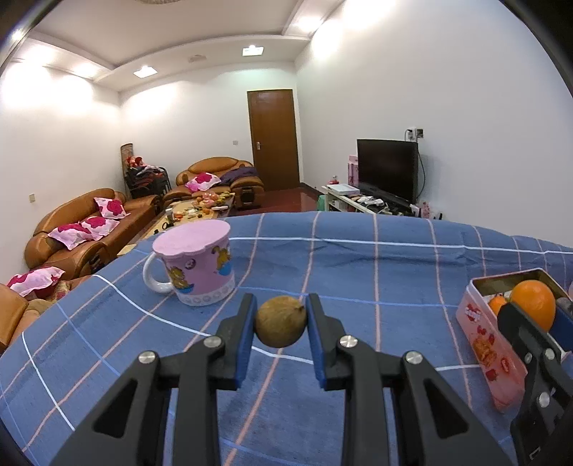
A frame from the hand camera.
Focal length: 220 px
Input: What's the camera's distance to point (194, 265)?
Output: Somewhere near 228 mm.
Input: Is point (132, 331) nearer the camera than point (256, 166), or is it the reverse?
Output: That's point (132, 331).
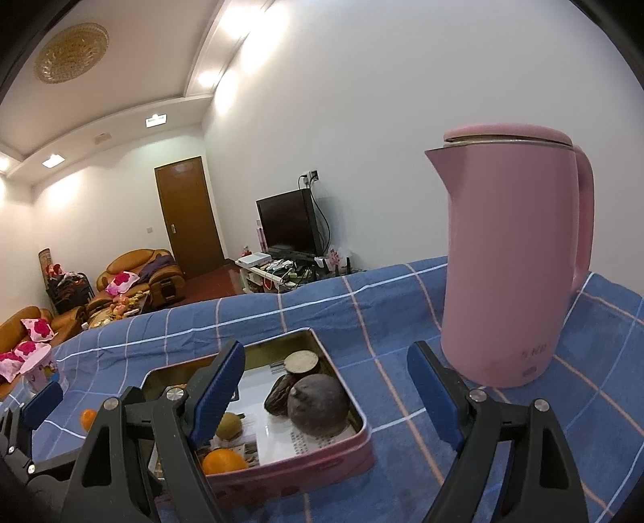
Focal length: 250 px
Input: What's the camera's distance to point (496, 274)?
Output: Somewhere near 150 mm.
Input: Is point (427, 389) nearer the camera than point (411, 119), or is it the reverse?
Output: That's point (427, 389).
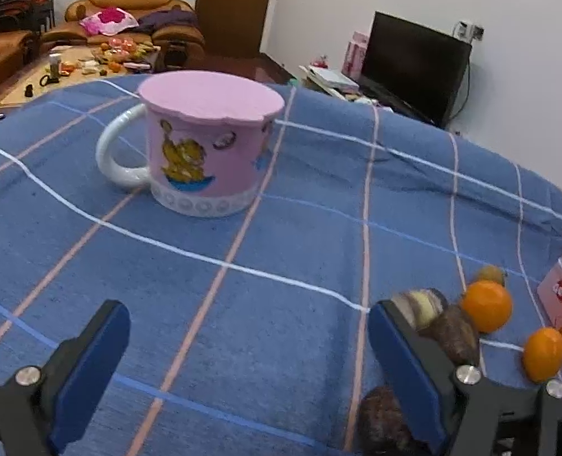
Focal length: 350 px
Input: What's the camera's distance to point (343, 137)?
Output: Somewhere near 320 mm.
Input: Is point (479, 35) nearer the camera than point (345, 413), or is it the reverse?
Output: That's point (345, 413).
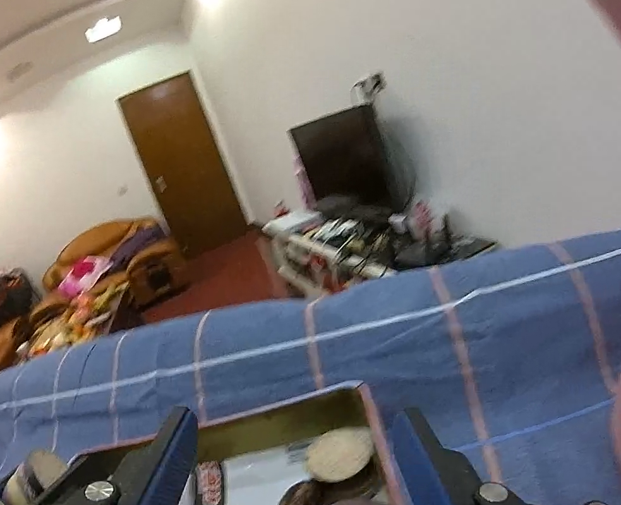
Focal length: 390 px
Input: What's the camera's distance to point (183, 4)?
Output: Somewhere near 3426 mm.
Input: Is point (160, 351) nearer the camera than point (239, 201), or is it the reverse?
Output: That's point (160, 351).
